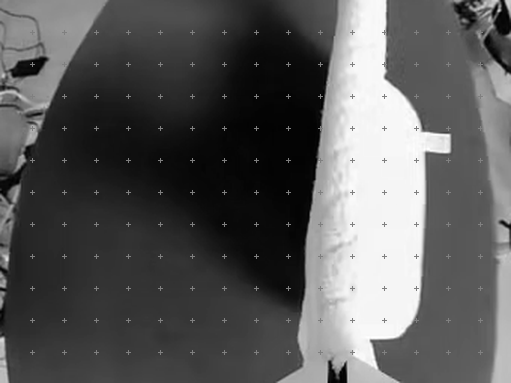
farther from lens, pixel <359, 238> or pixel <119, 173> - pixel <119, 173>
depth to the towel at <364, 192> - 4.9 inches
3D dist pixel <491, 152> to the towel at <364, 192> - 76.5 inches
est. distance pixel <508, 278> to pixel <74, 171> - 73.2 inches
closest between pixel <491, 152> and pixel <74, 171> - pixel <74, 171>
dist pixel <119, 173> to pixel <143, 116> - 3.0 inches
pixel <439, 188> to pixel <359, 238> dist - 14.4 inches
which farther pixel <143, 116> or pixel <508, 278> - pixel <508, 278>
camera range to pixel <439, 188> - 16.0 inches
